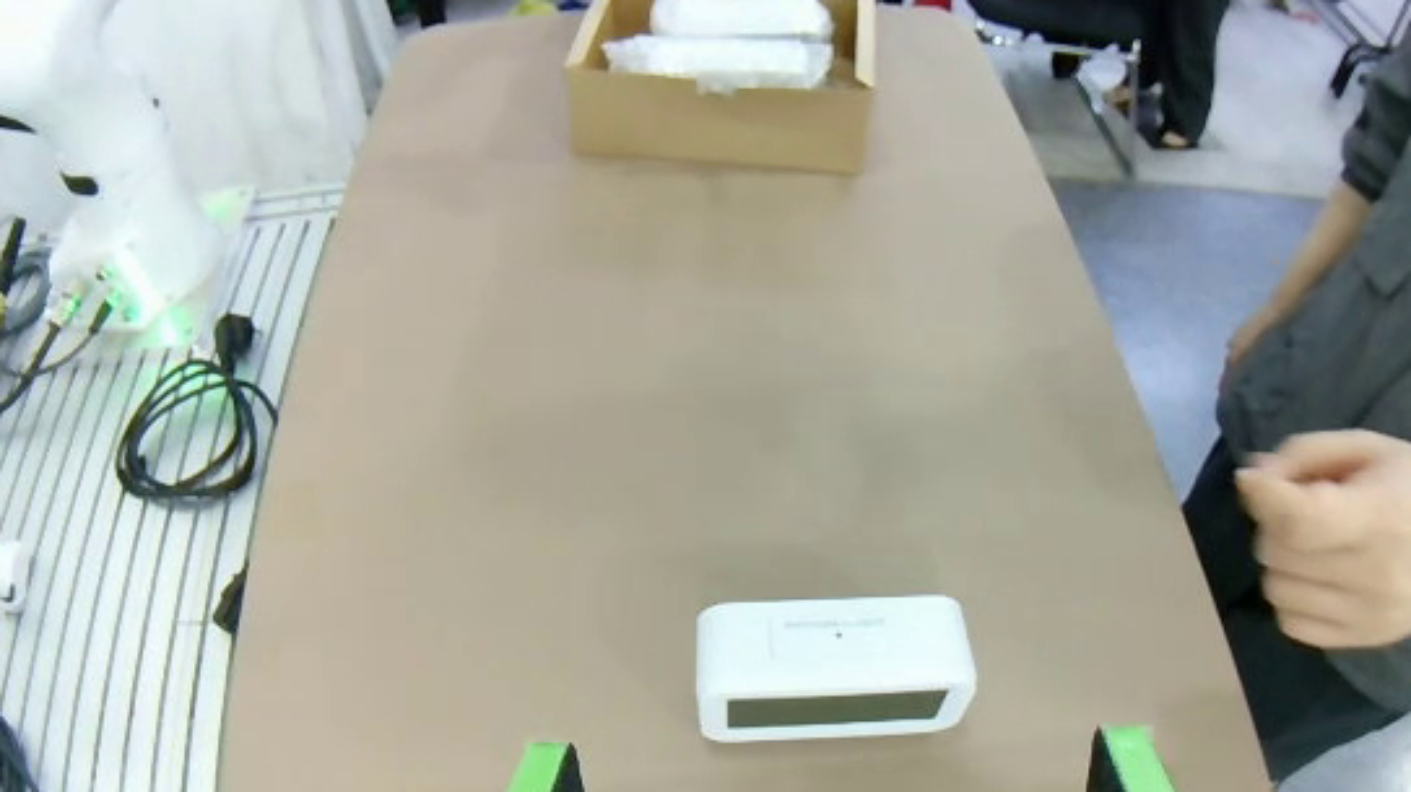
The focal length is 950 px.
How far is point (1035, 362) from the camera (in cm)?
65.6
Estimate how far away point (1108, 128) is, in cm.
245.5
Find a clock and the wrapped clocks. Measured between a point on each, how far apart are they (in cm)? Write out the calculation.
Clock: at (838, 671), depth ≈ 44.0 cm
Wrapped clocks: at (739, 29), depth ≈ 74.1 cm
Difference in the image plane ≈ 48.5 cm
Depth difference = 74.1 - 44.0 = 30.1 cm
Total distance = sqrt(difference in the image plane^2 + depth difference^2) = sqrt(48.5^2 + 30.1^2) = 57.1 cm
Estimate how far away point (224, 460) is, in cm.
69.7
